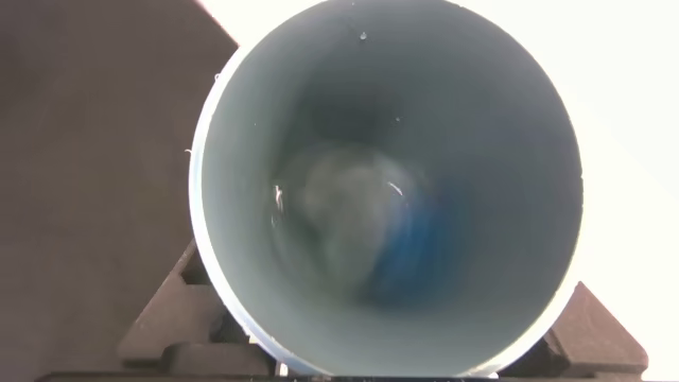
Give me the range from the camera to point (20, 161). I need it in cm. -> about 25.1cm
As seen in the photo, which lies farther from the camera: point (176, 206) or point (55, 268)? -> point (176, 206)
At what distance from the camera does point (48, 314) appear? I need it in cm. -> about 25.2cm
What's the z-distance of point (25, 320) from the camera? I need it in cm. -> about 24.3cm
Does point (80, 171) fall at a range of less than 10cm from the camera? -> nope
